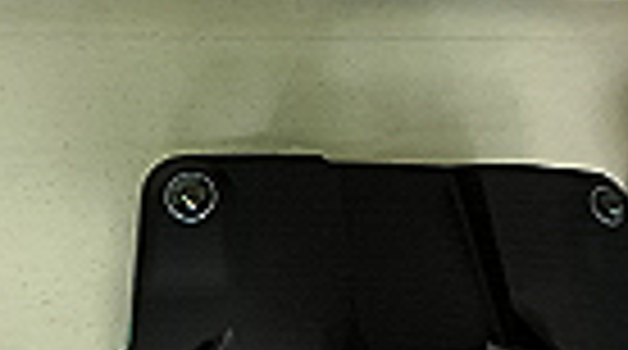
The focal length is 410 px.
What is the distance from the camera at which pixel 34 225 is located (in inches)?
25.45

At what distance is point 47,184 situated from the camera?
666 mm

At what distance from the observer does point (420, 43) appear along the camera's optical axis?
934mm

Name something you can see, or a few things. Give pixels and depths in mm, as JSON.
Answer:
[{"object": "pale speckled floor", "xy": [25, 134], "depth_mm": 677}]

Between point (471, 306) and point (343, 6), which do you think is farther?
point (343, 6)

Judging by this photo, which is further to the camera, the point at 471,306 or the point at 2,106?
the point at 2,106

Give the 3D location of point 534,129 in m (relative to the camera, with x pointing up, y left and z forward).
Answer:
(0.103, -0.495, 0.960)

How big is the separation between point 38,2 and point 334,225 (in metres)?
0.706

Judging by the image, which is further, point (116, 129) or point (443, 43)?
point (443, 43)

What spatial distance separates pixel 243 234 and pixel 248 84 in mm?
435

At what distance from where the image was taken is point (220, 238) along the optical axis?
43.3 centimetres

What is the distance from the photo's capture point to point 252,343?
405 mm

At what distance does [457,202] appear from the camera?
0.561 meters

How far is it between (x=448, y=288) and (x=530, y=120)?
2.038 feet

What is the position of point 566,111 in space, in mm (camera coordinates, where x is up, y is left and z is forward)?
(148, -585, 994)

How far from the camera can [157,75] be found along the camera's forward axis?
0.756 metres

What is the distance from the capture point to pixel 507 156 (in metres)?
0.922

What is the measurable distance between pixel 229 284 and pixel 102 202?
1.242ft
